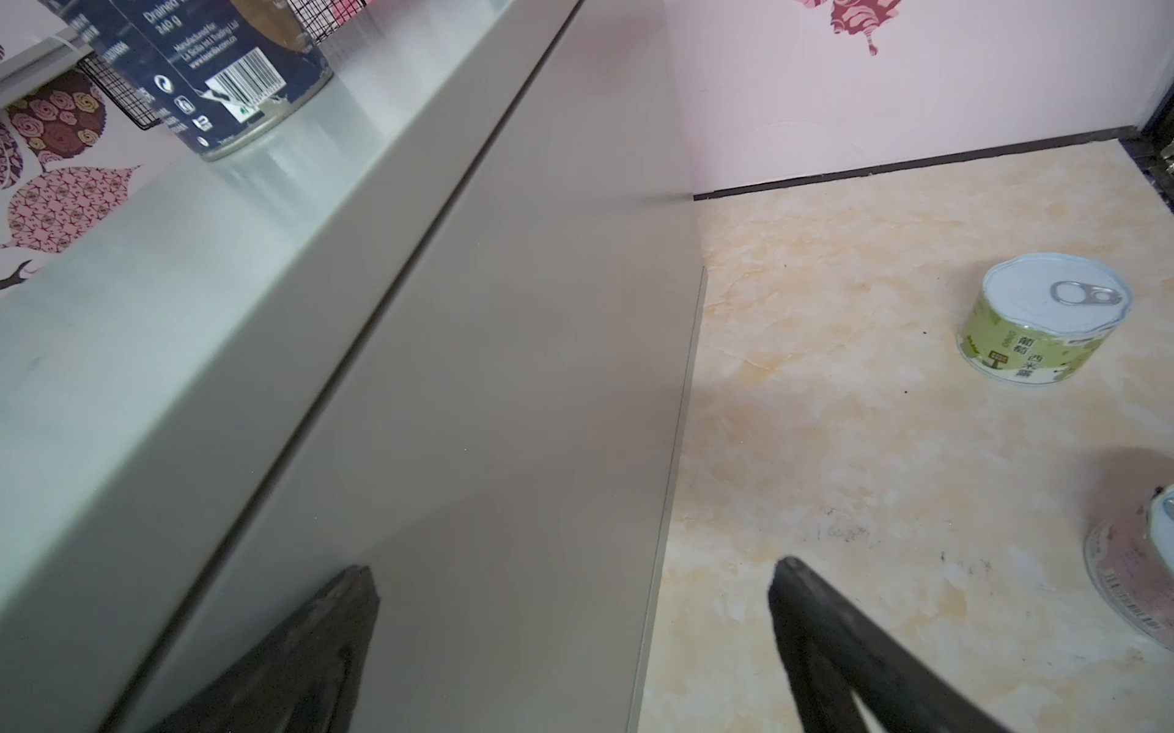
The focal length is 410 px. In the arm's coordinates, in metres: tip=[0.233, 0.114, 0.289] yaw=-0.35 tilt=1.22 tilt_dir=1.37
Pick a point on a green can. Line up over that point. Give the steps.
Green can: pixel (1053, 303)
Spot straight below the gripper: (708, 684)
Gap right in the image ≈ 0.291 m
Gap up in the image ≈ 0.189 m
Image right, in the arm's axes = (cos(yaw), sin(yaw)) = (cos(-0.35), sin(-0.35)) = (0.939, -0.343)
Image up, in the arm's axes = (-sin(yaw), cos(yaw)) = (0.343, 0.939)
Move = gap right × image right + gap up × image up = 0.291 × (0.939, -0.343) + 0.189 × (0.343, 0.939) = (0.338, 0.078) m
Target = tip + move = (0.233, 0.114) + (0.338, 0.078) = (0.571, 0.192) m
Distance to move = √(0.338² + 0.078²) = 0.347 m
Already lined up (within 0.02 m)? 0.347 ≥ 0.02, so no
